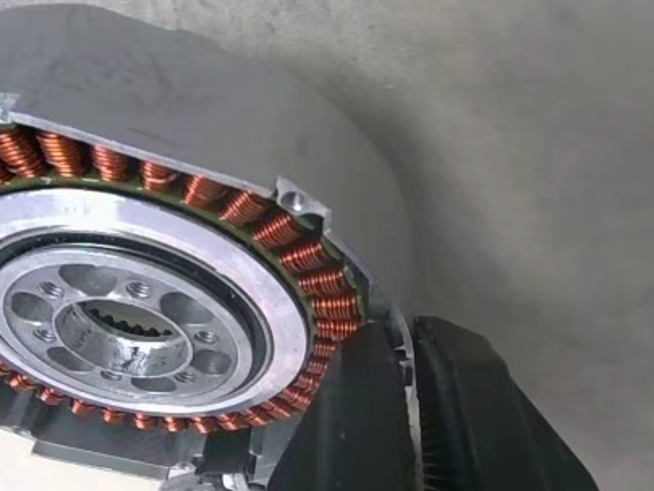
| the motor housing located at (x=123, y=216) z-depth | 0.084 m |
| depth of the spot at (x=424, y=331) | 0.090 m |
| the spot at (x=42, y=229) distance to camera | 0.089 m |
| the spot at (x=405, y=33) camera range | 0.105 m |
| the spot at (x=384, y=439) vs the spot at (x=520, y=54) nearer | the spot at (x=384, y=439) |
